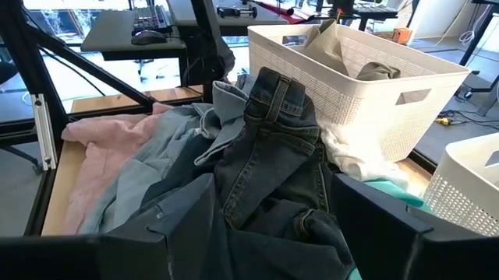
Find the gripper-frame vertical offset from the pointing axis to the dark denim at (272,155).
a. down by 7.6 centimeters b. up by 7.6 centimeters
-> a
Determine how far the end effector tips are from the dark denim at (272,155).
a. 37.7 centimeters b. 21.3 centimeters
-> b
